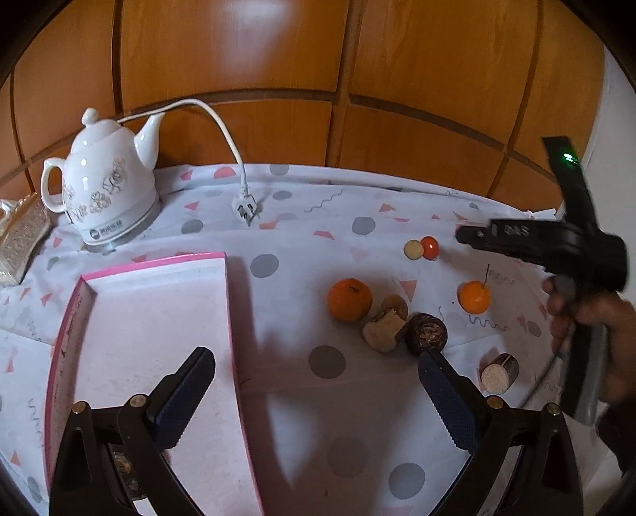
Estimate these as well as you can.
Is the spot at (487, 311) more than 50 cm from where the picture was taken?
no
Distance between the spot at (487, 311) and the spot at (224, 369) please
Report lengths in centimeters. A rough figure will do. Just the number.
31
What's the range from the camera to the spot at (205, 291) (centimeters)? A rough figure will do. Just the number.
22
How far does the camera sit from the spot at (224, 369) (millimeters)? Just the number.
173
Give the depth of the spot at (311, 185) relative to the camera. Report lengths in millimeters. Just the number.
382
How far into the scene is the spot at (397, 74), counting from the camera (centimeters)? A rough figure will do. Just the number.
27
